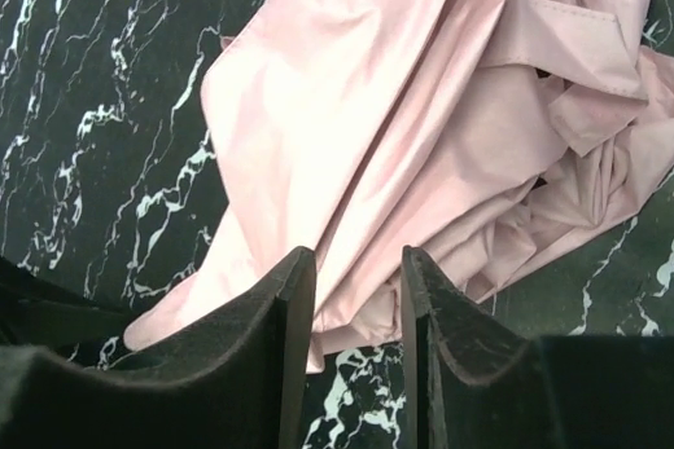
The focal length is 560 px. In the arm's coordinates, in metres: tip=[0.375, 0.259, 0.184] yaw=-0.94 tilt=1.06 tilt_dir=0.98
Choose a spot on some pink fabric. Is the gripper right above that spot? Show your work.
Pink fabric: at (393, 127)
Going straight down, the gripper lands at: (481, 251)
Offset right in the picture ~ -0.019 m
Offset up in the picture ~ 0.047 m
Picture right, in the arm's axes = (cos(yaw), sin(yaw)) = (cos(-0.94), sin(-0.94)) = (0.590, -0.808)
Picture up, in the arm's axes = (-sin(yaw), cos(yaw)) = (0.808, 0.590)
Move = offset right * picture right + offset up * picture up = -0.019 * (0.590, -0.808) + 0.047 * (0.808, 0.590) = (0.027, 0.043) m
Target = tip + move = (0.375, 0.259) + (0.027, 0.043) = (0.402, 0.302) m
Distance to move = sqrt(0.027**2 + 0.043**2) = 0.051 m
Lined up (within 0.02 m)? 0.051 >= 0.02, so no
